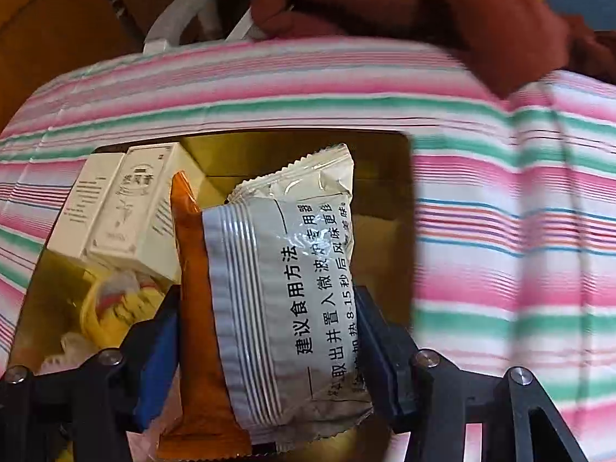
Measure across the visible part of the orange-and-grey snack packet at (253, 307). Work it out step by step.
Actual size: about 5.3 cm
Endpoints: (181, 315), (353, 298)
Size in pixels = sqrt((353 - 181)^2 + (315 - 298)^2) = 173 px
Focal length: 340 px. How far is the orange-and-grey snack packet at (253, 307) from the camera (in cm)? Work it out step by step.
Depth = focal length * actual size / size in pixels = 340 * 5.3 / 173 = 10.4 cm
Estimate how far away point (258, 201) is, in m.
0.112
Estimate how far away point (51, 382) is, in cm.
6.7
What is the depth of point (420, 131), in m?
0.248
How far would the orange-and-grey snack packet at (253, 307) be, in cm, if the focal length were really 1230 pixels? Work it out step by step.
Depth = focal length * actual size / size in pixels = 1230 * 5.3 / 173 = 37.7 cm
